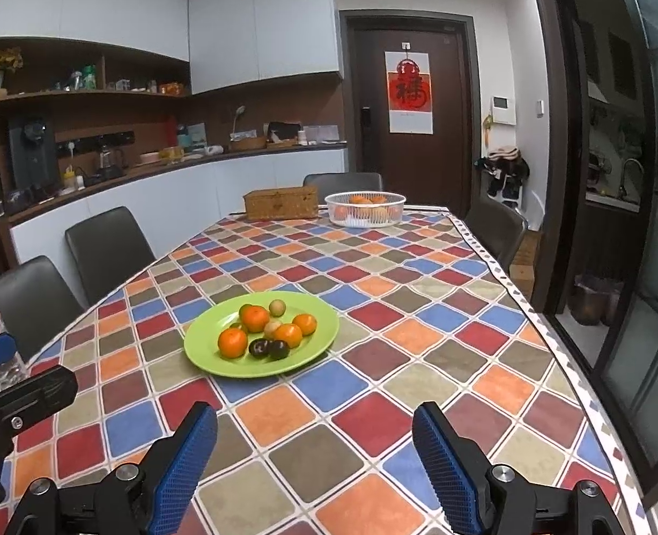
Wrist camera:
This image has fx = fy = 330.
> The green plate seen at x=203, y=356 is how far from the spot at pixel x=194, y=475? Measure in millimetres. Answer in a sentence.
The Euclidean distance from the spot at pixel x=194, y=475 to the green plate seen at x=203, y=356 measures 345 mm.
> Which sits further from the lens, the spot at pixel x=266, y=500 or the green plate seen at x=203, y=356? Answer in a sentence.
Between the spot at pixel x=266, y=500 and the green plate seen at x=203, y=356, the one that lies farther from the camera is the green plate seen at x=203, y=356.
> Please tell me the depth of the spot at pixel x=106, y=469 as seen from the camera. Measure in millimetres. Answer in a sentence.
The depth of the spot at pixel x=106, y=469 is 236 mm.
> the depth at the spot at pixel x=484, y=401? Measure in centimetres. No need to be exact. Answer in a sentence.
The distance between the lens and the spot at pixel x=484, y=401 is 32 cm.
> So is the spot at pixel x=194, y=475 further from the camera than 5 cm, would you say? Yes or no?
Yes
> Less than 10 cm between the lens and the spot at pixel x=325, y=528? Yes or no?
No
